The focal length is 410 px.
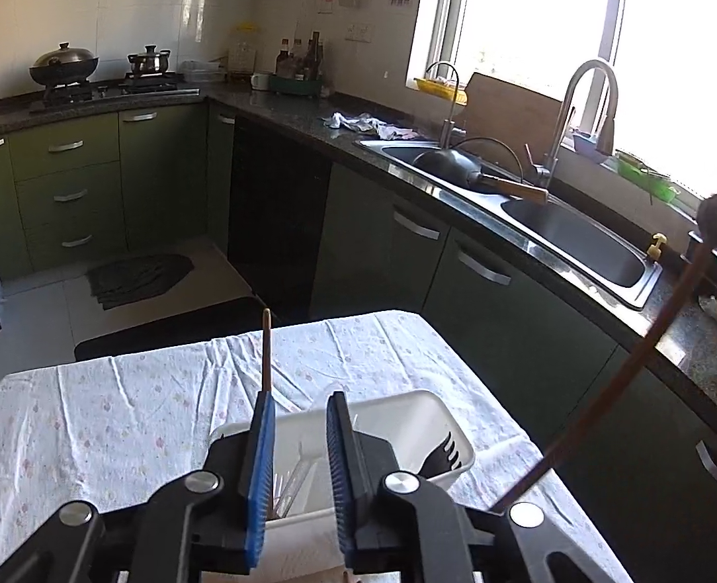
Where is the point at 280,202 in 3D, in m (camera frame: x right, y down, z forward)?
(-0.254, -0.296, 1.306)

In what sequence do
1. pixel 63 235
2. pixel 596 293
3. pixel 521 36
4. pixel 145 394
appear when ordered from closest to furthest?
pixel 145 394, pixel 596 293, pixel 521 36, pixel 63 235

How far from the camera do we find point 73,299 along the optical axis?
1.438 meters

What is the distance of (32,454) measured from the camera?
0.906 ft

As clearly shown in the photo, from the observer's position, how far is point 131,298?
153.0 centimetres

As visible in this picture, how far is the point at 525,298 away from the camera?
71.2cm

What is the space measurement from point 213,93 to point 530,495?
5.905 feet

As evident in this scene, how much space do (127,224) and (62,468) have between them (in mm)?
1612

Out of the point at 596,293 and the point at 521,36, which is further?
the point at 521,36

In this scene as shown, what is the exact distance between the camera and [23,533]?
0.211 m

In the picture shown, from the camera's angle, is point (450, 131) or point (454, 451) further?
point (450, 131)

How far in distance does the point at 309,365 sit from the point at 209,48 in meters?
2.147

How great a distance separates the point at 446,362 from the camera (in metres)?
0.528

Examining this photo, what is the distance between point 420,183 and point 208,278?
1.208 metres

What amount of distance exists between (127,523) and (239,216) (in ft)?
5.252

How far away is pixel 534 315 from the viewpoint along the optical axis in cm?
70.3

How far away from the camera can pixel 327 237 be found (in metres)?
1.152

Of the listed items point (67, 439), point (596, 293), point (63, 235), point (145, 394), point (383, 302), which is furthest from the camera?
point (63, 235)

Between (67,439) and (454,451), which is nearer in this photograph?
(454,451)

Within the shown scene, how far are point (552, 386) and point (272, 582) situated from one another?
2.049 feet

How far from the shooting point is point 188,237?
188.1cm

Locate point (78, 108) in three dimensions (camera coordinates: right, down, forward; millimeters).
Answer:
(-1050, -735, 1186)

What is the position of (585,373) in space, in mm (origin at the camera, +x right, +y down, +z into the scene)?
(411, 140, 640)
